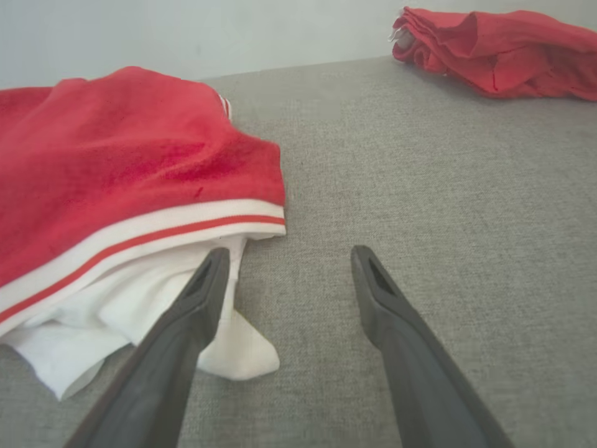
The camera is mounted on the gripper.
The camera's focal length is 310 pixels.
* **farther one between the spot at (17, 79) and the spot at (343, 424):** The spot at (17, 79).
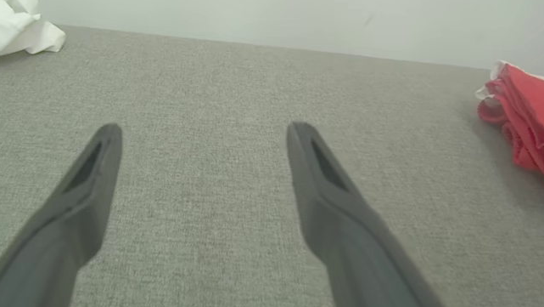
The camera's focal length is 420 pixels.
* **farther one between the spot at (401, 54) and the spot at (433, 214):** The spot at (401, 54).
